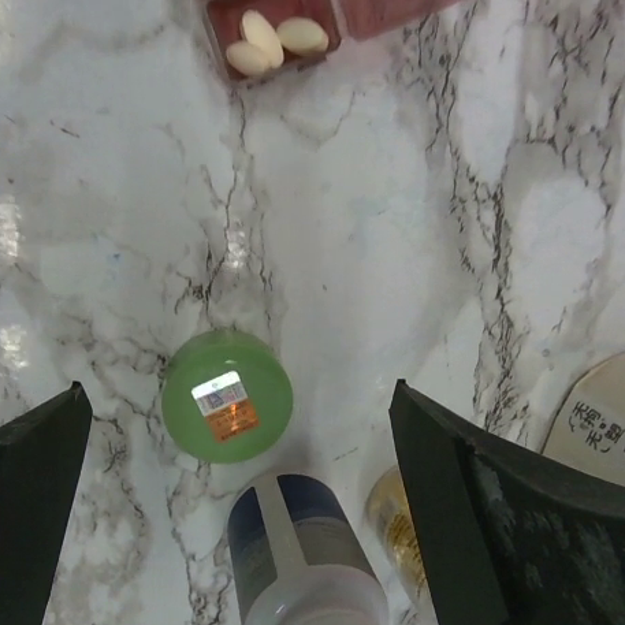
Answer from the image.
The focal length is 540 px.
Input: How far to the left or right of where the gripper is pointing is the bottle at pixel column 312, row 598?
Options: left: 22 millimeters | right: 22 millimeters
Output: right: 22 millimeters
Input: Estimate depth: the bottle at pixel column 312, row 598.
Options: 42 millimeters | 165 millimeters | 329 millimeters | 83 millimeters
Output: 165 millimeters
